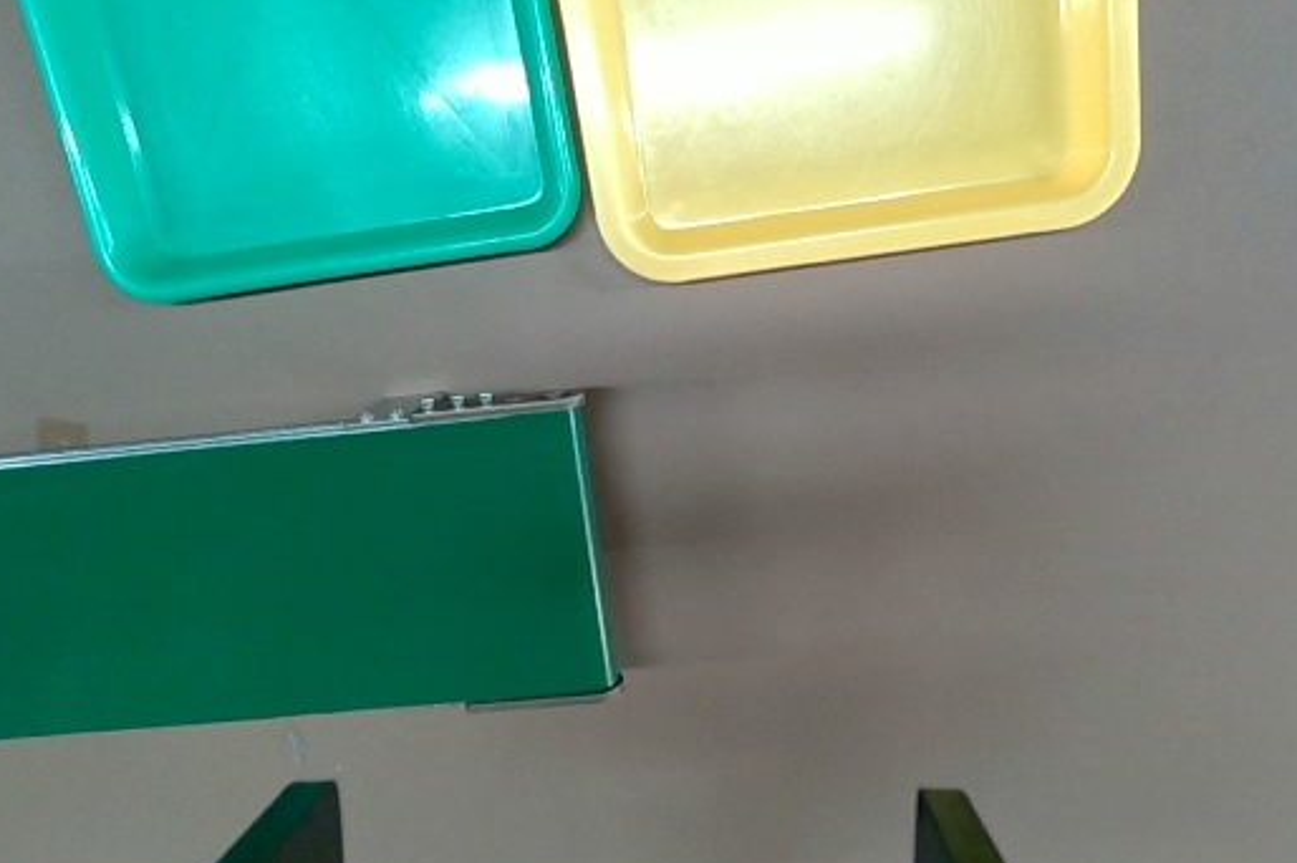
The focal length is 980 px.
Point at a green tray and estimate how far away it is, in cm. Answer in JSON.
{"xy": [296, 44], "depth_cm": 48.9}
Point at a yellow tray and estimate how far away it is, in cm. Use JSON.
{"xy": [844, 51], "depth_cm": 48.3}
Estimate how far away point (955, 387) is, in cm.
52.9
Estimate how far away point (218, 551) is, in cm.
48.8
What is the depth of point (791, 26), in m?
0.48
